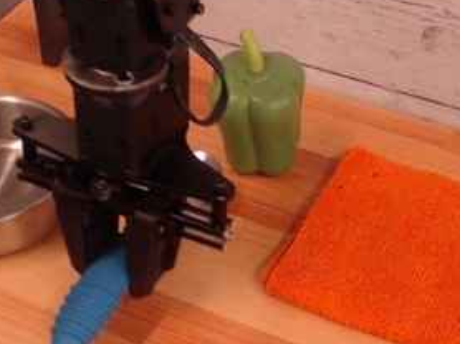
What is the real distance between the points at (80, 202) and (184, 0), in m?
0.10
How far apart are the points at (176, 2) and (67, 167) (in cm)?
9.4
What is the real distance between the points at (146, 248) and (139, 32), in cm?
9.5
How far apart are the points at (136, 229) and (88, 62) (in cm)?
7.4
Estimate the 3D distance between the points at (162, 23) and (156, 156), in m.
0.07
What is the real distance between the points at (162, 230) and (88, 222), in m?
0.04
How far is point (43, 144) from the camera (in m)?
0.42
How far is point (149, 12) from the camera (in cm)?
36.7
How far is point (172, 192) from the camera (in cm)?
41.2
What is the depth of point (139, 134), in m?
0.39
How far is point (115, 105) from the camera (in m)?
0.38
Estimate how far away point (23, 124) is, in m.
0.42
